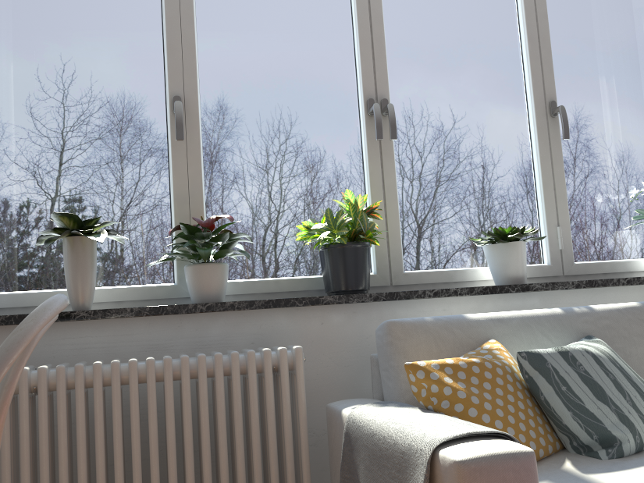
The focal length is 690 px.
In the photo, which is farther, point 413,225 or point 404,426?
point 413,225

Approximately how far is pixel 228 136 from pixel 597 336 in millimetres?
1484

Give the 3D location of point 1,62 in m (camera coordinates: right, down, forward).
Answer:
(-1.14, -0.64, 2.46)

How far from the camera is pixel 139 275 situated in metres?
2.49

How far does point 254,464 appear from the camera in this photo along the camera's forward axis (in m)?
2.05

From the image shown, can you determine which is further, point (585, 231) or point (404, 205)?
point (585, 231)

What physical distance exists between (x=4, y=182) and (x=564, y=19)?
242 cm

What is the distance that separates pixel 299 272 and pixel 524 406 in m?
1.08

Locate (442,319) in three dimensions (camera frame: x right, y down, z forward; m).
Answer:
(0.37, 0.24, 2.15)

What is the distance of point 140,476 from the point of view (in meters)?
1.97

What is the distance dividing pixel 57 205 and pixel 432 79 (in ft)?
5.12

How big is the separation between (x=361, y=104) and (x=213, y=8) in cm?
69

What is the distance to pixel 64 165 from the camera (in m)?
2.48

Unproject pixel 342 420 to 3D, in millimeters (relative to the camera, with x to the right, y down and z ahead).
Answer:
(58, 510, 1965)

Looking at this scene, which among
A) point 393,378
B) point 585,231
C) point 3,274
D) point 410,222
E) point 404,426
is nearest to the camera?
point 404,426

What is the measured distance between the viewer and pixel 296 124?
8.89 feet

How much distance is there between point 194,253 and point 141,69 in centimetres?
79

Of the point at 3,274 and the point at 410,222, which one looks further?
the point at 410,222

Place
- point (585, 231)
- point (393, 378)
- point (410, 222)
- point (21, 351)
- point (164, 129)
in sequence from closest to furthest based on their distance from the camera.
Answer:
point (21, 351) → point (393, 378) → point (164, 129) → point (410, 222) → point (585, 231)

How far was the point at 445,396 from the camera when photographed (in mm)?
1744

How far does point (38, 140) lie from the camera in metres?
2.46

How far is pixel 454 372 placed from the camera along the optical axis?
1.80m

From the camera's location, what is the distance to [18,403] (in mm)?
2111
